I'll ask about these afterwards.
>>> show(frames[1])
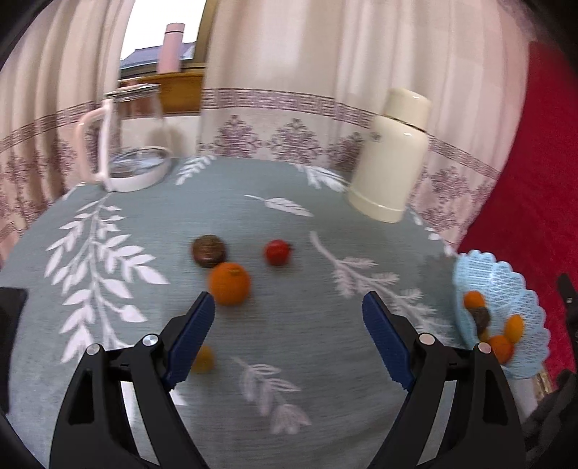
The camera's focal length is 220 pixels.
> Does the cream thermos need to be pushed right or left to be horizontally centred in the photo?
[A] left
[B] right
[A]
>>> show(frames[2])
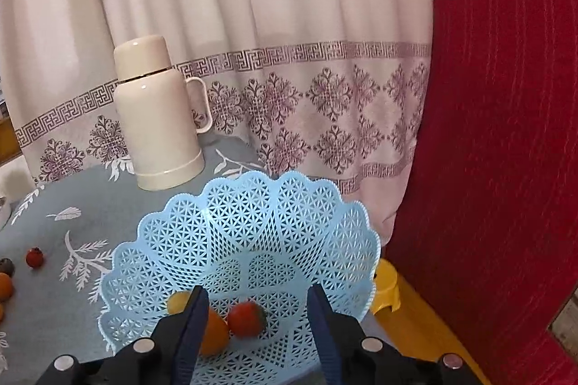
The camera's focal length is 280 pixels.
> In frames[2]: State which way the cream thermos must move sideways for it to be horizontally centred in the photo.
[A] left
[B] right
[B]
